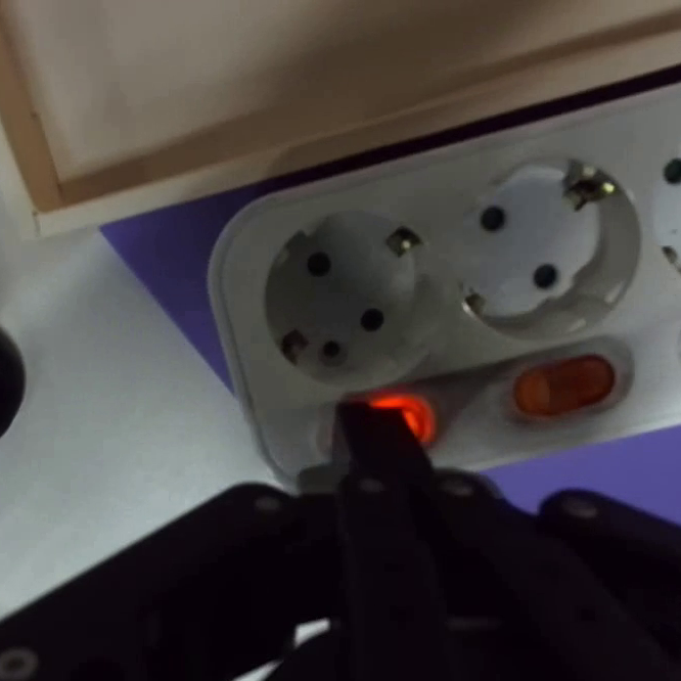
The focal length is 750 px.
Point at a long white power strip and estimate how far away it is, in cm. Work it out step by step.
Position in the image: (653, 308)
Endpoints: (539, 123), (612, 439)
Apparent size = √((612 − 539)² + (439 − 123)²) = 324 px
True size ≈ 7.3 cm
Distance = focal length × true size / apparent size = 750 × 7.3 / 324 = 16.9 cm
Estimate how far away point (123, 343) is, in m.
0.210
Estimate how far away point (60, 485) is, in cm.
22.0
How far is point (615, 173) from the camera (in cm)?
15.7
